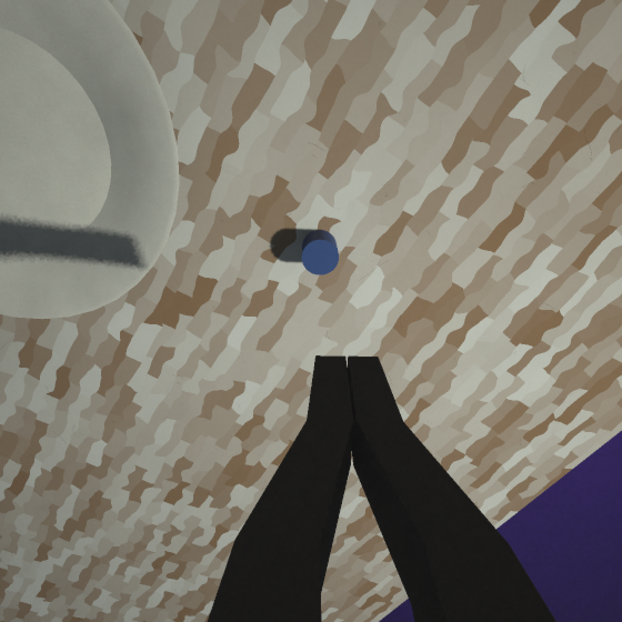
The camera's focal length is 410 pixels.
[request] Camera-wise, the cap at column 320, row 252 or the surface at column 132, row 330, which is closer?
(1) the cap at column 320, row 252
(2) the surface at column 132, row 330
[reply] (1)
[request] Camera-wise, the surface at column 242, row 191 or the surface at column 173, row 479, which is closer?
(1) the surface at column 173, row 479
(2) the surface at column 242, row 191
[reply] (2)
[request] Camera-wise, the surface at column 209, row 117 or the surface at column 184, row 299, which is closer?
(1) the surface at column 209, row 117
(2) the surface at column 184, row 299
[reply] (1)
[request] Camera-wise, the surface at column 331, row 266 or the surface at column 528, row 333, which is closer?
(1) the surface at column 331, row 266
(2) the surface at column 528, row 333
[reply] (1)
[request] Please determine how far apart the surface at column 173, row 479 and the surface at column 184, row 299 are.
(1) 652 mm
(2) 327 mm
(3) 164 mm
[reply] (3)
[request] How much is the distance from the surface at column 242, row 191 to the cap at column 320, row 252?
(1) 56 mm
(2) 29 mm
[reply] (1)
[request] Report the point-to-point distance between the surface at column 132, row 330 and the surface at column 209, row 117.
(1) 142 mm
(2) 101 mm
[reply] (1)
